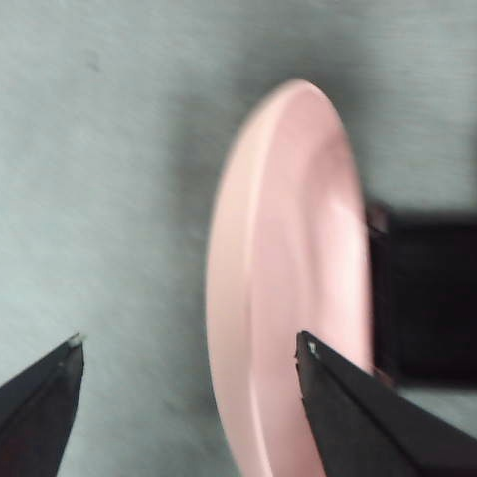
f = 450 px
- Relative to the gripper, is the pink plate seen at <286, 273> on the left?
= no
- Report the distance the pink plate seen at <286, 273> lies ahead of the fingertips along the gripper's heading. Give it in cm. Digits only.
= 12.3
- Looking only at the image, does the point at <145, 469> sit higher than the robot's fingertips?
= no
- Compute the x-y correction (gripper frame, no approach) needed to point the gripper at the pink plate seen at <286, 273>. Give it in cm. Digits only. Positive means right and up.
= 5.2, -3.5
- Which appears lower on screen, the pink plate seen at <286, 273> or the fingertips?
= the fingertips
